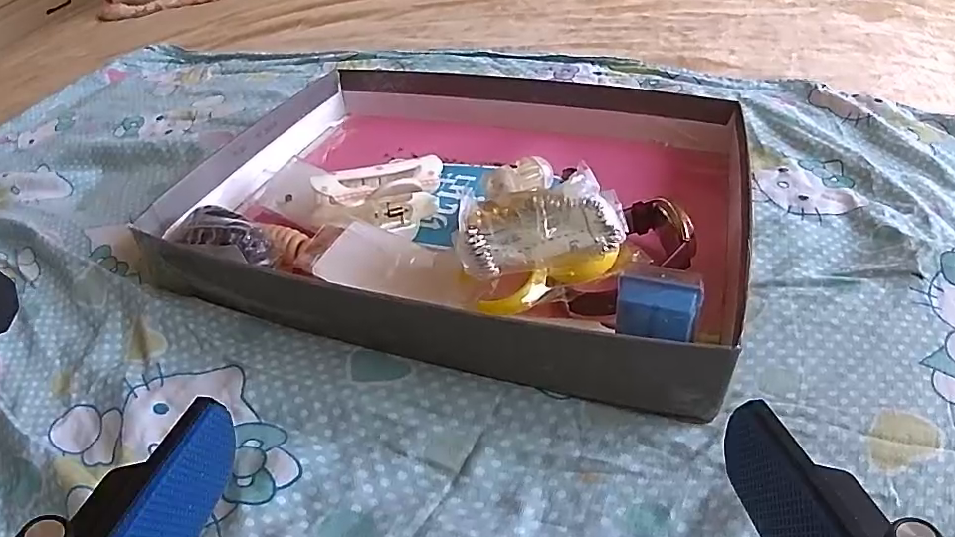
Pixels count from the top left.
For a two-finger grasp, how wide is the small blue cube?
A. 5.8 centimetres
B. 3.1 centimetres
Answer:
B
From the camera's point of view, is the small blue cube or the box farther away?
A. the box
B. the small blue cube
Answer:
A
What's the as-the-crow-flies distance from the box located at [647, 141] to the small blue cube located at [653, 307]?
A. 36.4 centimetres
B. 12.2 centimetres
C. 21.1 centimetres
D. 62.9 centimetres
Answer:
C
